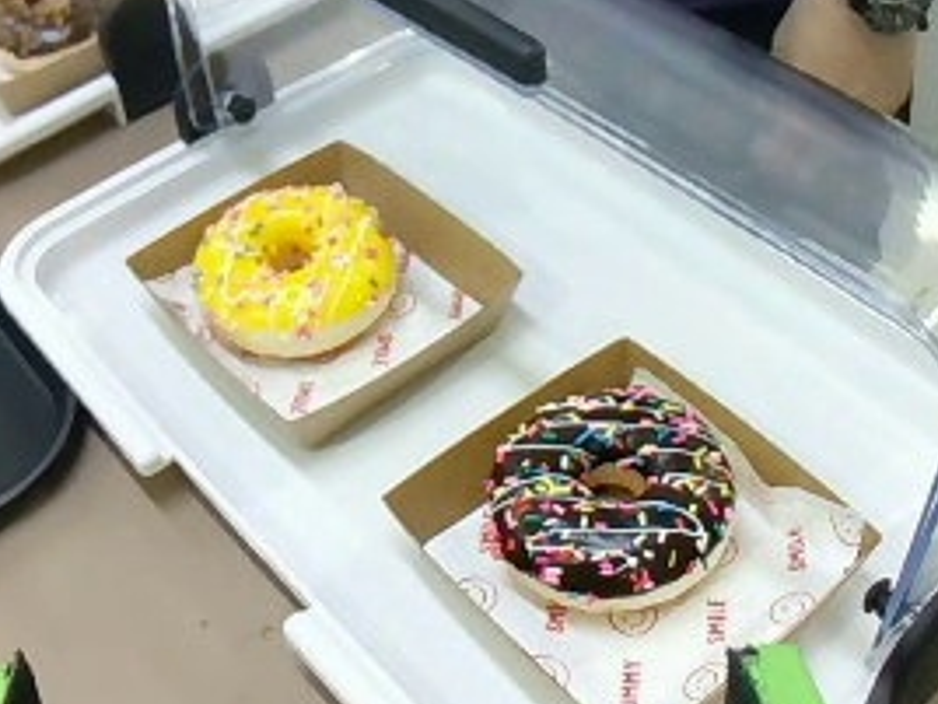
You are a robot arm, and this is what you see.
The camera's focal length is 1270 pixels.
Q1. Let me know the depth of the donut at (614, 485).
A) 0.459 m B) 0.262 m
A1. A

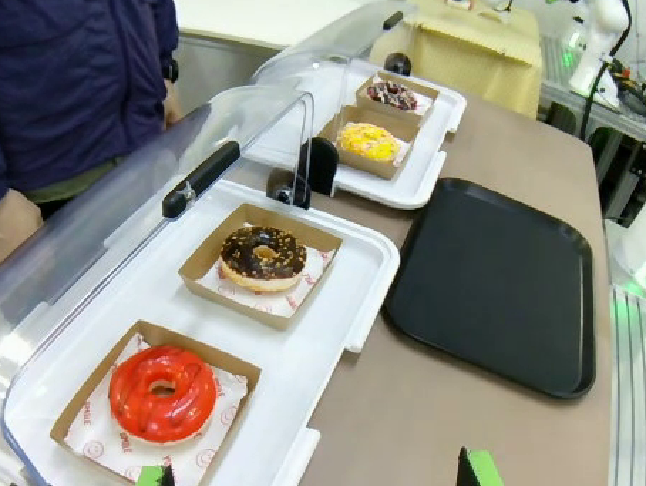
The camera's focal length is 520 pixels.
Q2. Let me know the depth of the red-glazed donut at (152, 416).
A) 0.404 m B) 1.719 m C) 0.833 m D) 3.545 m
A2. A

